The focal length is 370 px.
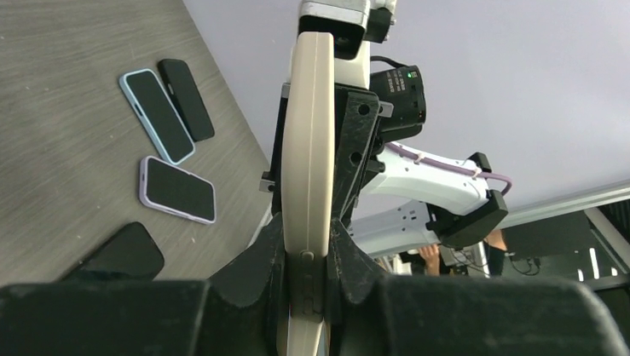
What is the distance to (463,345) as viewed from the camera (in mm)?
31

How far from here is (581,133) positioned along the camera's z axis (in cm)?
77.7

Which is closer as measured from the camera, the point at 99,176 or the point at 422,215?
the point at 99,176

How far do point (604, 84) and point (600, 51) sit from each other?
0.227 ft

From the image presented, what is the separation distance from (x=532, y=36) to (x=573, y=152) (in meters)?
0.279

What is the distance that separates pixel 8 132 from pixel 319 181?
42.4 centimetres

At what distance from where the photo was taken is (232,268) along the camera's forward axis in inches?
3.26

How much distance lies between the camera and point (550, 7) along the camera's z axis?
0.677 metres

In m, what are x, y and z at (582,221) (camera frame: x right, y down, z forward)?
(0.703, 0.115, 0.967)

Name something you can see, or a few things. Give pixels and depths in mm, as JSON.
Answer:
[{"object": "cream phone case", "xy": [308, 134], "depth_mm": 93}]

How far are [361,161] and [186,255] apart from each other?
0.399 m

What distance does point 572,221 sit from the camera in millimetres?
960

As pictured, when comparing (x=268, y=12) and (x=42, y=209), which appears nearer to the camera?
(x=42, y=209)

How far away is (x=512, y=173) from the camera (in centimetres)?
84.4

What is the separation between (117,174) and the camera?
1.575 feet

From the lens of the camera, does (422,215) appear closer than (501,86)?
Yes

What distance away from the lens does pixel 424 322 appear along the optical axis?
0.104 feet

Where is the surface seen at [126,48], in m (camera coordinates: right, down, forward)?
(-0.294, -0.203, 0.563)
